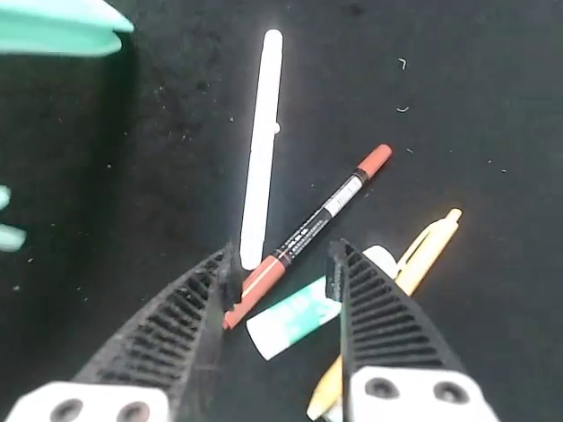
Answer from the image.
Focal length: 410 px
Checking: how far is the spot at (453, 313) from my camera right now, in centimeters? About 23.4 cm from the camera.
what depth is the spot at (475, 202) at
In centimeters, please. The camera is 25.6 cm from the spot at (475, 202).
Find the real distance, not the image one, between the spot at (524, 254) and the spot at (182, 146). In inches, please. It comes to 8.5 in.
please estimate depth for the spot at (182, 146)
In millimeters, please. Roughly 217 mm from the viewpoint.
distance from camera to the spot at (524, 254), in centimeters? It's about 25.6 cm away.
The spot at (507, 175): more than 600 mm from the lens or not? No
